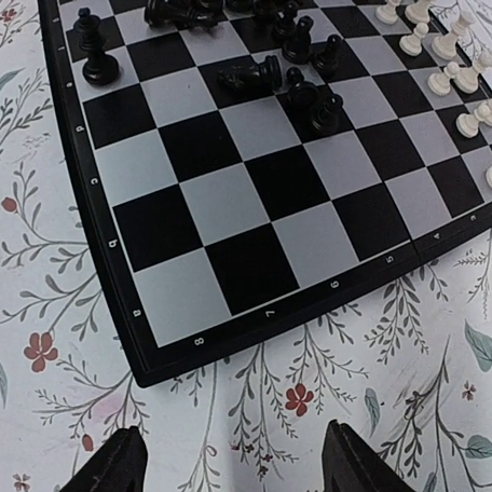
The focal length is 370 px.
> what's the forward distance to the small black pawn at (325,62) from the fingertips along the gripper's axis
146 millimeters
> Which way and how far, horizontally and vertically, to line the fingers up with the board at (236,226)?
Right 3 millimeters, then up 31 millimeters
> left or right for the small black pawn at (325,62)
Right
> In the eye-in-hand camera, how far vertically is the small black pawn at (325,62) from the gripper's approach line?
Up 108 millimeters
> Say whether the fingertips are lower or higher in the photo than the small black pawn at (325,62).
Lower
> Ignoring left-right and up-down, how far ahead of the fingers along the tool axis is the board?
88 millimeters
